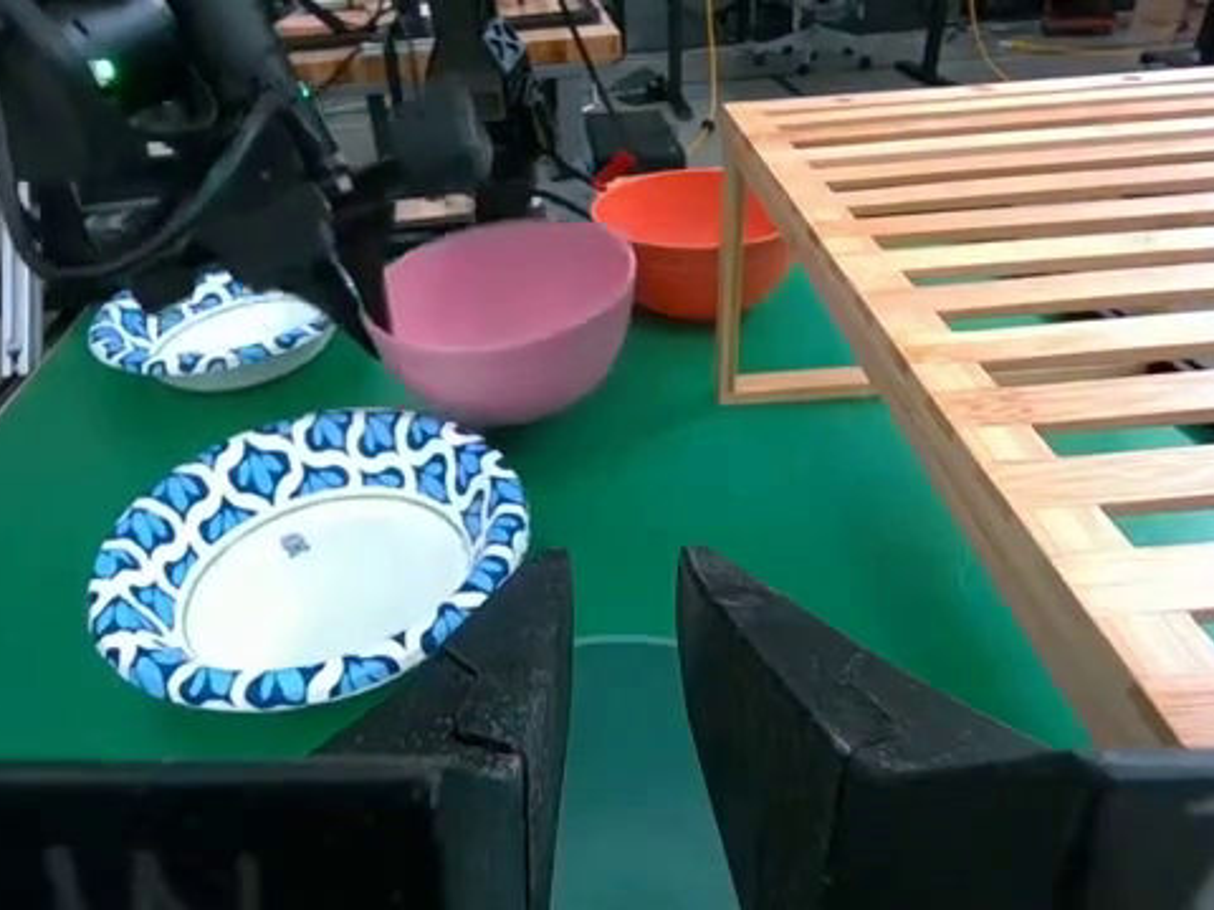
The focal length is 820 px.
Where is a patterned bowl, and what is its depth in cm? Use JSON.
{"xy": [317, 547], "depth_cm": 40.6}
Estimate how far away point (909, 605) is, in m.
0.354
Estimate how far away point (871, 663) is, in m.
0.073
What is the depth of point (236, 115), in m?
0.341
